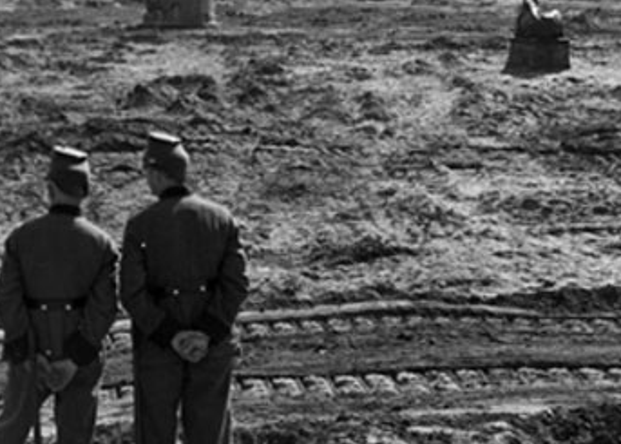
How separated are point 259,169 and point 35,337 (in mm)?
10824

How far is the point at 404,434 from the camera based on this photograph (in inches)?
352

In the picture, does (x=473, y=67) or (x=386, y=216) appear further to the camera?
(x=473, y=67)

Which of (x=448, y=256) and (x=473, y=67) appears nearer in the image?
(x=448, y=256)

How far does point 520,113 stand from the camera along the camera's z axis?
71.6 feet

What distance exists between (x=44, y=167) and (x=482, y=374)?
27.2 feet

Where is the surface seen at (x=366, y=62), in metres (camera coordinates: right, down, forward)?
(0.99, -2.83, 27.73)

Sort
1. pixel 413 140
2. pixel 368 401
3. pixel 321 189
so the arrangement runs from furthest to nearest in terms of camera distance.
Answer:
1. pixel 413 140
2. pixel 321 189
3. pixel 368 401

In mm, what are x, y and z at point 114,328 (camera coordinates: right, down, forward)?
(-1360, 744, 10724)

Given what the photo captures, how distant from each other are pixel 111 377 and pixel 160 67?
17.9 m

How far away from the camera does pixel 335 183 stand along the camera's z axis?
16.6 meters

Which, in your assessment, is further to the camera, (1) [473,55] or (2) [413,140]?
(1) [473,55]

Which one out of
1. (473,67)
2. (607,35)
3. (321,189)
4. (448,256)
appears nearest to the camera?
(448,256)

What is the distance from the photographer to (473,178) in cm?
1716

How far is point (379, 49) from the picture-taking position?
30.2 m

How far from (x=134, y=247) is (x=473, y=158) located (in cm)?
1198

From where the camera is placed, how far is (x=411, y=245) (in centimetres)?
1376

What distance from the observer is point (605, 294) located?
1216 cm

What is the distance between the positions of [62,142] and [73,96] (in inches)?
191

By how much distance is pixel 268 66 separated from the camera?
2570 cm

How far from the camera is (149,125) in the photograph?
778 inches

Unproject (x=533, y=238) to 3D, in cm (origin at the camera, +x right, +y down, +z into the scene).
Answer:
(204, 15, 1434)

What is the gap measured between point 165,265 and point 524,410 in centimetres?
346
